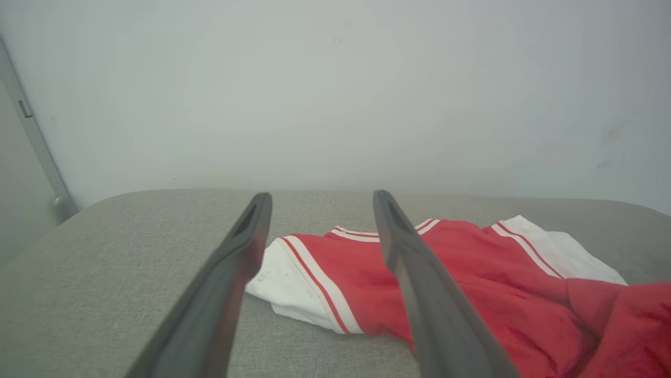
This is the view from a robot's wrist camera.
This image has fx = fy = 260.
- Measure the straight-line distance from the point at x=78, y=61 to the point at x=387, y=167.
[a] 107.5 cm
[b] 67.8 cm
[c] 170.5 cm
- b
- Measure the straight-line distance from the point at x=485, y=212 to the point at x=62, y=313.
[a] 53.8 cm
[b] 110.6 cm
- a
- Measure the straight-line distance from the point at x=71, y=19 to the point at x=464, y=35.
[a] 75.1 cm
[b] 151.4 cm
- a
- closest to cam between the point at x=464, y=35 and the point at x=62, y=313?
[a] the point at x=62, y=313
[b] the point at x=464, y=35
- a
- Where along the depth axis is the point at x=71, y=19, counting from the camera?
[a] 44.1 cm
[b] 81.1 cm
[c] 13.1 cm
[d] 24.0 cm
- a
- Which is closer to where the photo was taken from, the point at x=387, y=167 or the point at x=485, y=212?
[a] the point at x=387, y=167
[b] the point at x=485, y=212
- b
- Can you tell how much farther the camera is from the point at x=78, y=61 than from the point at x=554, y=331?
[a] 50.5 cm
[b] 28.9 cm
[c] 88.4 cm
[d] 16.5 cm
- b
